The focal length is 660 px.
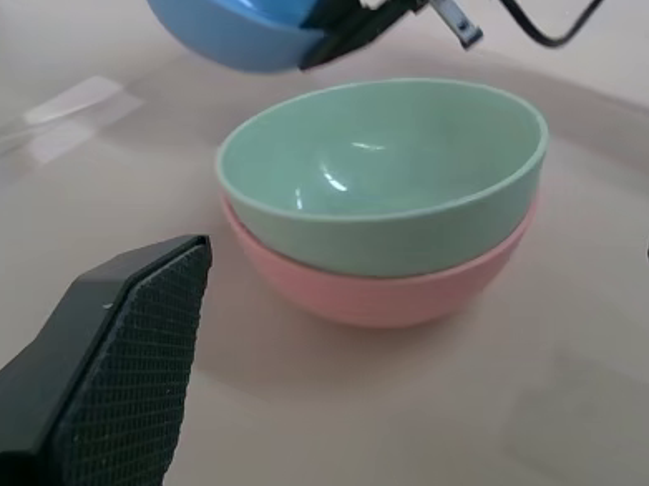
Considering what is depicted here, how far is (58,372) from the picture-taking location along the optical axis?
0.219ft

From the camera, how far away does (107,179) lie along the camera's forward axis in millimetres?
371

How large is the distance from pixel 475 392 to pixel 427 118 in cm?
13.2

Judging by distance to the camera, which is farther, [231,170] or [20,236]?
[20,236]

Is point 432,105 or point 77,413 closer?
point 77,413

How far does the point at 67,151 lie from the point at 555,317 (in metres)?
0.291

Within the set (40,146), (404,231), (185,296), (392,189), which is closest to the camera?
(185,296)

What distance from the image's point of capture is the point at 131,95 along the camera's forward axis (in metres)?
0.442

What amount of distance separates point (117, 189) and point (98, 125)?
0.245ft

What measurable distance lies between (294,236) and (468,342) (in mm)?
90

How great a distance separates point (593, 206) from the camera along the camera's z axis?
32.5 centimetres

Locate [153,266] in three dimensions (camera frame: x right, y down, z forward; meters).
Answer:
(-0.022, 0.003, 0.086)

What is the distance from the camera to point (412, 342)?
0.269 m

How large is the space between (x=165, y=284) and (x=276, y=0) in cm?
35.5

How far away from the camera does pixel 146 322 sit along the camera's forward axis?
0.263 ft

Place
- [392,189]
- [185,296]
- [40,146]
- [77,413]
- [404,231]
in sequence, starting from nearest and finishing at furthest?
[77,413] → [185,296] → [404,231] → [392,189] → [40,146]

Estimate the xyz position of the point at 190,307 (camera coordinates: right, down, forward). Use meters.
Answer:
(-0.019, 0.009, 0.097)

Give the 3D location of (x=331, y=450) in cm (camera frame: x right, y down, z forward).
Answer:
(0.3, 7.3, 23.7)

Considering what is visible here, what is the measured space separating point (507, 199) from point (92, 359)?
0.585 feet

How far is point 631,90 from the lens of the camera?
16.20 inches

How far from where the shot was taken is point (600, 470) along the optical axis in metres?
0.222

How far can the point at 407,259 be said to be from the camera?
222 mm

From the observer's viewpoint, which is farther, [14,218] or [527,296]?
[14,218]
